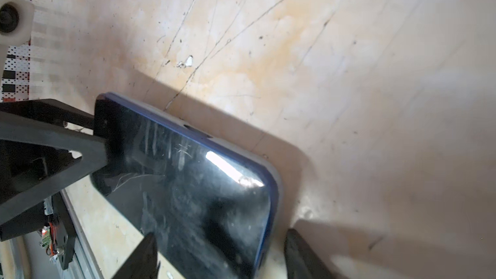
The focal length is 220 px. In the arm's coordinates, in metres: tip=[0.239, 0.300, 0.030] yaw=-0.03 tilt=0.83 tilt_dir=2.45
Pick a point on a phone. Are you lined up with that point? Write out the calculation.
Phone: at (190, 195)
Where the gripper would land if it went straight down: (223, 243)
Offset right in the image ≈ -0.019 m
Offset up in the image ≈ 0.016 m
Image right, in the arm's axes = (cos(yaw), sin(yaw)) = (cos(-0.03), sin(-0.03)) = (1.000, -0.030)
Image up, in the arm's axes = (-sin(yaw), cos(yaw)) = (0.030, 1.000)
Move = offset right × image right + offset up × image up = -0.019 × (1.000, -0.030) + 0.016 × (0.030, 1.000) = (-0.019, 0.017) m
Goal = tip + move = (0.239, 0.300) + (-0.019, 0.017) = (0.220, 0.317) m
Distance to move = √((-0.019)² + 0.017²) = 0.025 m
Lined up (within 0.02 m)? 0.025 ≥ 0.02, so no
